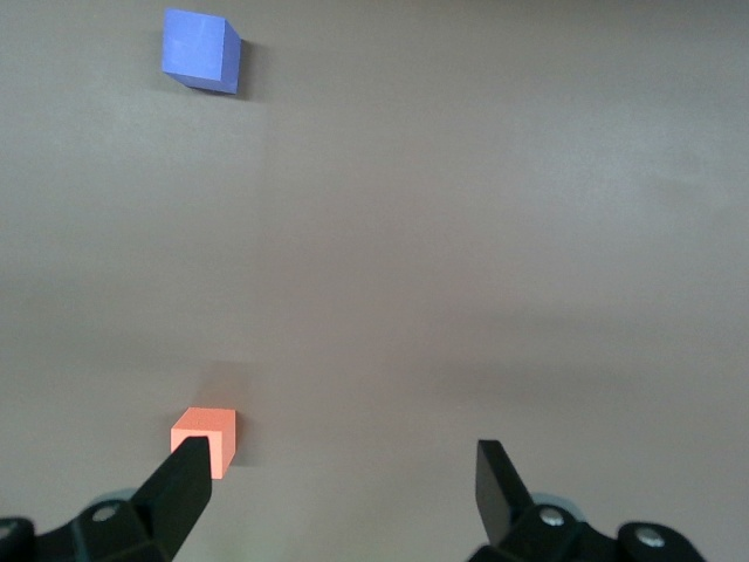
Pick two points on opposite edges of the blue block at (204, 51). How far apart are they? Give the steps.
Real size ≈ 7.7 cm
Opposite edges: (163, 45), (239, 56)
Size in the image = √((239 − 163)² + (56 − 45)²) = 77 px
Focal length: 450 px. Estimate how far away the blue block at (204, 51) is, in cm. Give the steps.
Distance from the camera = focal length × real size / size in the image = 450 × 7.7 / 77 = 45.0 cm
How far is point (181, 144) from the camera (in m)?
0.527
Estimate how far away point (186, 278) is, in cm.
55.7
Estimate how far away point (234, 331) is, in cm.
57.2
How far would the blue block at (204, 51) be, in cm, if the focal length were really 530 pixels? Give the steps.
Distance from the camera = focal length × real size / size in the image = 530 × 7.7 / 77 = 53.0 cm
